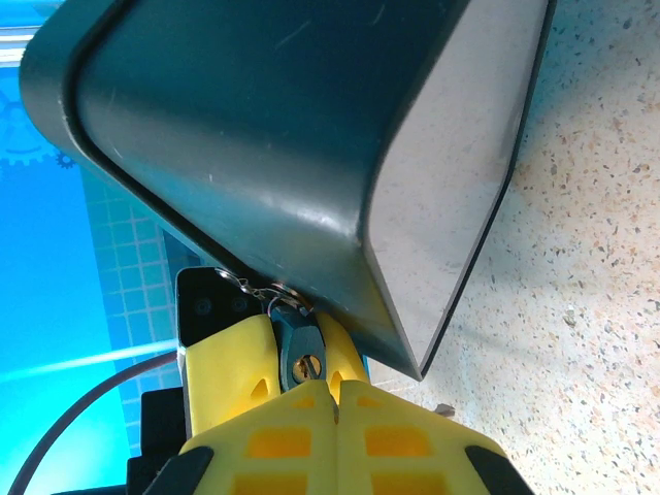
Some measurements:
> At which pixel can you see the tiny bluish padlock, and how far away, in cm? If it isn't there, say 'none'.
(297, 338), 11.0 cm
